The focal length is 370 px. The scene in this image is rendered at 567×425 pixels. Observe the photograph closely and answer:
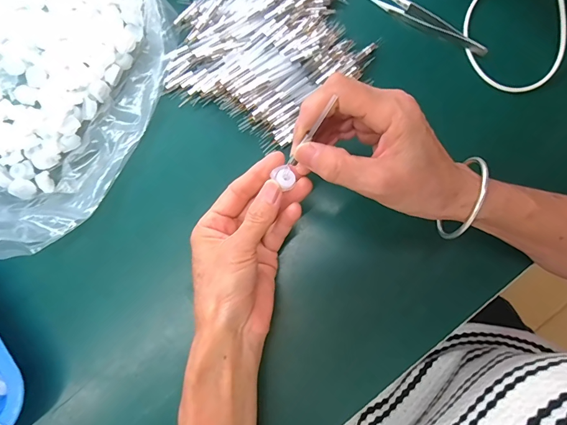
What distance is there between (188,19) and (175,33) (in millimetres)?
26

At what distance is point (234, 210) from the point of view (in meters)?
0.28

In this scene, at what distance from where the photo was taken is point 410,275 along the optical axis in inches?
12.55

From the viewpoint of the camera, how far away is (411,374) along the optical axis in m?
0.37

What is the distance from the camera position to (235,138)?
1.118 feet

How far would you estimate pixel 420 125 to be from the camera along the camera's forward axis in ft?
0.73

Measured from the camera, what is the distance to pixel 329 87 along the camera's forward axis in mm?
215

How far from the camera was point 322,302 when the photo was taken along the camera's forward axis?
320 millimetres

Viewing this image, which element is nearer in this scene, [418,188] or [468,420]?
[418,188]

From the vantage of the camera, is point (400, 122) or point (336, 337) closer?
point (400, 122)

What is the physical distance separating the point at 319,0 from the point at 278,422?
0.38 m

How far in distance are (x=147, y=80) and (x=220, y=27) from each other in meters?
0.09

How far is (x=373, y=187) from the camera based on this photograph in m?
0.23

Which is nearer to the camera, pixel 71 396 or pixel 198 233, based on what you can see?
pixel 198 233

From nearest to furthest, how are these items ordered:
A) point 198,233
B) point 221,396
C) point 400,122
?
1. point 400,122
2. point 221,396
3. point 198,233

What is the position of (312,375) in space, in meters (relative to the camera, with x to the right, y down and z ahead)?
(0.024, 0.137, 0.312)

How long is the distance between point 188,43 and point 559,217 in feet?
1.13

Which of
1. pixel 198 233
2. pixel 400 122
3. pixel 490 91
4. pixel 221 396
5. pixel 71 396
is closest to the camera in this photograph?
pixel 400 122

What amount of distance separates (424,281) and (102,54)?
35.5cm

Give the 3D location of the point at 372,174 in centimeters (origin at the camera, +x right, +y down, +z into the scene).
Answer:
(5.5, -2.4, 22.6)

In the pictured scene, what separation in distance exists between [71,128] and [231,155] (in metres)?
0.15

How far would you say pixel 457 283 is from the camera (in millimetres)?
313

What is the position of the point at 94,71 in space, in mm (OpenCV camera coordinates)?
(-173, -129, 339)
